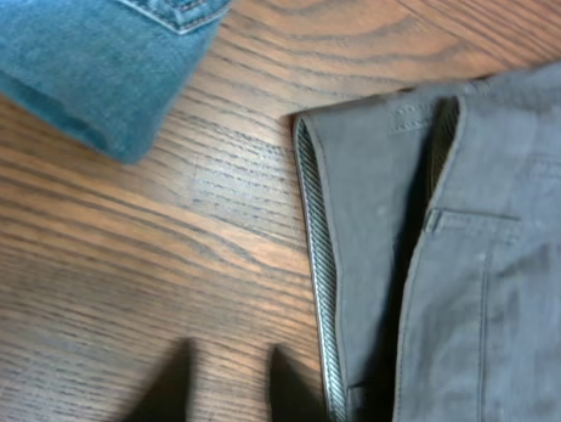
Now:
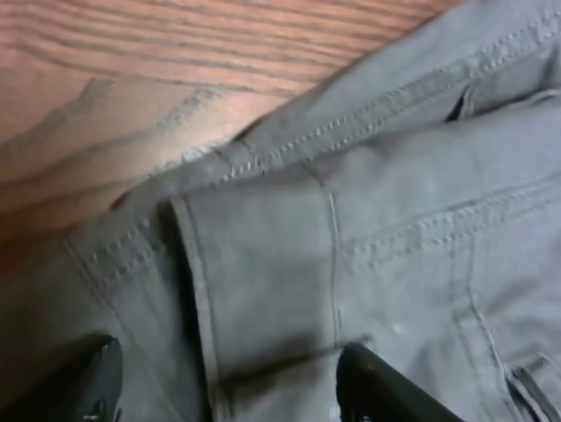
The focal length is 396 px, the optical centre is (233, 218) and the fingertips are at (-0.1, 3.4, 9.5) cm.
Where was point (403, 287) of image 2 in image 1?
[551, 200]
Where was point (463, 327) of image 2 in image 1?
out of view
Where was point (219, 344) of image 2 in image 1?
[447, 183]
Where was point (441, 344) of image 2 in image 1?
[558, 246]
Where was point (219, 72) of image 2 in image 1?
[477, 36]
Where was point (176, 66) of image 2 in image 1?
[455, 24]
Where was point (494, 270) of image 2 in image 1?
out of view
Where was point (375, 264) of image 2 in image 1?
[543, 177]
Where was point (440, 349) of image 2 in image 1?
[556, 248]
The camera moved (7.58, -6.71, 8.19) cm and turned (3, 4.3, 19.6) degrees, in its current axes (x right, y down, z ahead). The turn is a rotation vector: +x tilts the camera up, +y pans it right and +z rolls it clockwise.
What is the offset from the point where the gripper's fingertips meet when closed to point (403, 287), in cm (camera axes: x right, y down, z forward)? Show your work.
Match in image 1: (551, 200)
Lens distortion: small
Corrected for the turn = (551, 200) rotated by (-3, -4.3, -19.6) degrees = (484, 126)
Parallax in y = 126 − 287 = -161 px
Pixels from centre = 126 − 218 = -92 px
Depth = (focal length × move down − pixels from centre × move ahead) ÷ parallax = (396 × (-6.71) − (-92) × 8.19) ÷ (-161) = (-2657.16 − (-753.48)) ÷ (-161) = -1903.68 ÷ (-161) = 11.8 cm
Right of the camera = (x − centre x) × depth ÷ focal length = (403 − 233) × 11.8 ÷ 396 = 5.1 cm
Down from the camera = (y − centre y) × depth ÷ focal length = (287 − 218) × 11.8 ÷ 396 = 2.1 cm
From the fingertips = (right, down, depth) − fingertips = (5.1, 2.1, 11.8) − (-0.1, 3.4, 9.5) = (5.2, -1.3, 2.3) cm
Between the fingers? no
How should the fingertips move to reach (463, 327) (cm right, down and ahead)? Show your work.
Match in image 1: out of view, so can't triangulate
Depth ≈ 14.0 cm
Right of the camera = (x − centre x) × depth ÷ focal length = (463 − 233) × 14.0 ÷ 396 = 8.1 cm
Down from the camera = (y − centre y) × depth ÷ focal length = (327 − 218) × 14.0 ÷ 396 = 3.9 cm
From the fingertips = (right, down, depth) − fingertips = (8.1, 3.9, 14.0) − (-0.1, 3.4, 9.5) = (8.2, 0.5, 4.5) cm
Between the fingers? no
